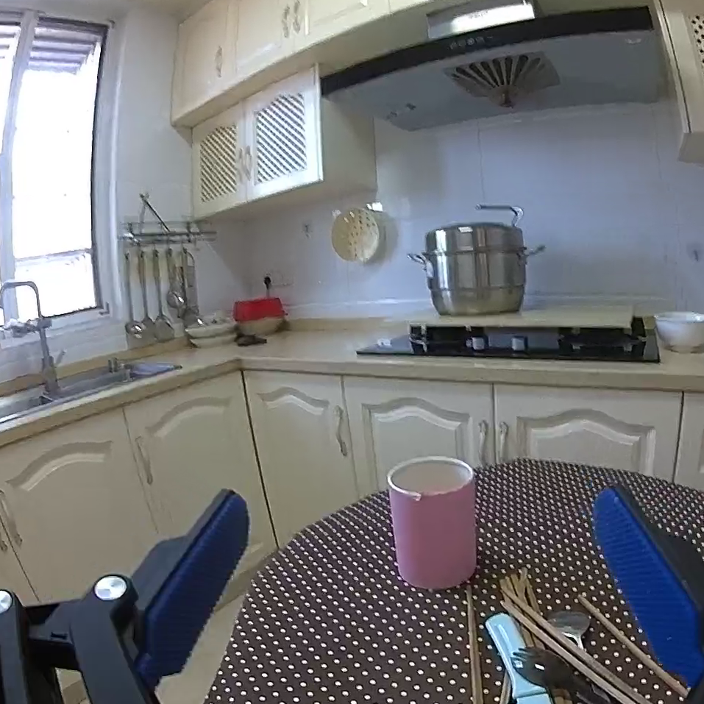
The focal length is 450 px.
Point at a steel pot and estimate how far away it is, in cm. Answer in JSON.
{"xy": [474, 265], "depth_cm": 100.4}
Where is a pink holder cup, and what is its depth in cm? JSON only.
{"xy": [434, 541], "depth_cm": 35.5}
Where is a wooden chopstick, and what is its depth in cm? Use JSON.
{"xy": [474, 650], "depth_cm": 28.5}
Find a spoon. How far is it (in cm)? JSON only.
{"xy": [572, 624], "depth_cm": 29.6}
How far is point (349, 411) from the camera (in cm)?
104.1
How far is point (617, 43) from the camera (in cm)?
68.5
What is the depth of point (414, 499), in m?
0.35
